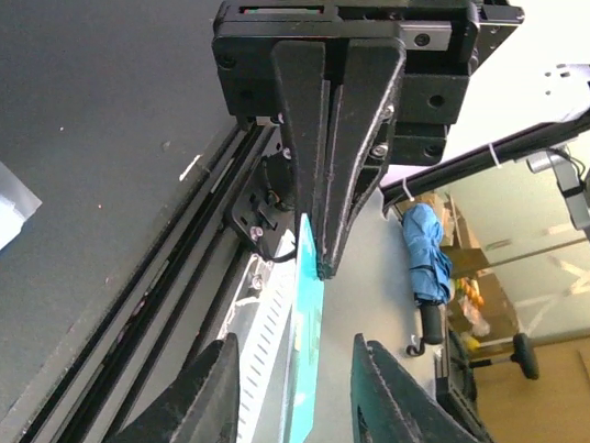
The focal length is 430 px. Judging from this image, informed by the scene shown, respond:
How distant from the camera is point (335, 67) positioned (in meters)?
0.15

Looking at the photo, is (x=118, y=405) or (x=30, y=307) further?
(x=118, y=405)

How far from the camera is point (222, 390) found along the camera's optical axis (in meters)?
0.07

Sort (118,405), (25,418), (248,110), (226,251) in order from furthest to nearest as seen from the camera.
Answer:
(226,251), (118,405), (25,418), (248,110)

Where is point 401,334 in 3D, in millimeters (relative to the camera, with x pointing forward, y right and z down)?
(682, 167, 177)

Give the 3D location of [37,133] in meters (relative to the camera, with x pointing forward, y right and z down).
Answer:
(0.284, -0.172, -0.059)

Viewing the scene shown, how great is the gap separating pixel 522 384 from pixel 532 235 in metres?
1.20

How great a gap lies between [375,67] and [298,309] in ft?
0.28

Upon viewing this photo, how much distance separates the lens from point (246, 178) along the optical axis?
1.491 ft

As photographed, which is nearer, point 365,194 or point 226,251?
point 365,194

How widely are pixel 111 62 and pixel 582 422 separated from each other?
12.012 ft

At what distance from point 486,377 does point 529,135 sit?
363.2 cm

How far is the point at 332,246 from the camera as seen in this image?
13.4cm

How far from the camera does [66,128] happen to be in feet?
1.00

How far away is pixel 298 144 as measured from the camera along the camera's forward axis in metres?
0.14

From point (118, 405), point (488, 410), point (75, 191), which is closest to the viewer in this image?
point (118, 405)

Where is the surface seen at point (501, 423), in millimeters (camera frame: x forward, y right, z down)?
(3250, 1552, 1518)

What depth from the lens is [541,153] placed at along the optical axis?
2.294 ft

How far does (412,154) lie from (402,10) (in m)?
0.06

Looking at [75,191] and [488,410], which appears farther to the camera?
[488,410]

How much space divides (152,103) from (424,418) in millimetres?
383

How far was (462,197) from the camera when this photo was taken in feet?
11.57

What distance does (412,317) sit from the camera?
29.32 inches
